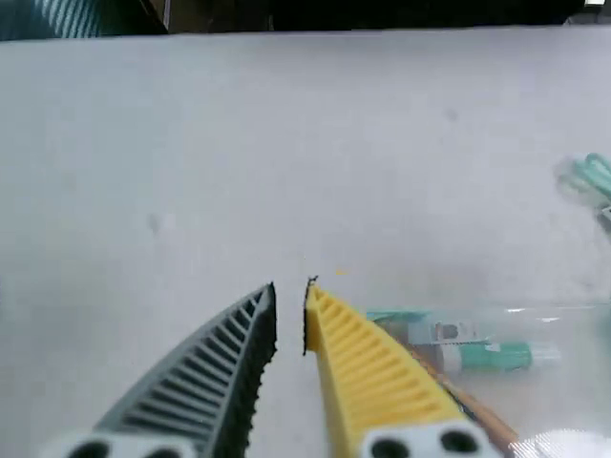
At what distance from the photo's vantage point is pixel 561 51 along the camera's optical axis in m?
0.417

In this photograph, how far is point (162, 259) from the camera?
1.109 feet

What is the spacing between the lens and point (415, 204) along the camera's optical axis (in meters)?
0.355

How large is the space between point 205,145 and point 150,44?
0.129 metres

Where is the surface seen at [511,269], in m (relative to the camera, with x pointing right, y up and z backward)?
(0.158, -0.031, -0.333)

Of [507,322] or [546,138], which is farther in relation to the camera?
[546,138]

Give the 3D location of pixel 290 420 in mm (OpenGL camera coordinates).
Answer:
(-10, -130, -292)

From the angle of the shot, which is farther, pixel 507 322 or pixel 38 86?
pixel 38 86

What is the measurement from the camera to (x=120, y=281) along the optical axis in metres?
0.331

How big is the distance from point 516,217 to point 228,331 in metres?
0.309

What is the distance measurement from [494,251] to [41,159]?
0.384 metres

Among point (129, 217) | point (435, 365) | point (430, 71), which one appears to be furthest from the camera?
point (430, 71)

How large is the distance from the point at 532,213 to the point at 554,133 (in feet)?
0.279

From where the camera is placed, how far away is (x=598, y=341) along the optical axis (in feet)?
1.022

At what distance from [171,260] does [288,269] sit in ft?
0.302

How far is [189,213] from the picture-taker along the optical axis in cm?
35.3

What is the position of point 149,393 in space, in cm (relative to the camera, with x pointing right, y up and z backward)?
(-3.2, -3.3, -8.8)

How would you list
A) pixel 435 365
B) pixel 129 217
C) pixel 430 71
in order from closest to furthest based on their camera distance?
pixel 435 365 < pixel 129 217 < pixel 430 71

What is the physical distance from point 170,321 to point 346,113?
231 mm

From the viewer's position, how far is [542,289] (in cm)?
32.7

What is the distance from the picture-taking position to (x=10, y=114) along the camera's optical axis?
1.278ft

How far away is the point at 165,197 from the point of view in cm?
35.8

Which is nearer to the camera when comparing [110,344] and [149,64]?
[110,344]
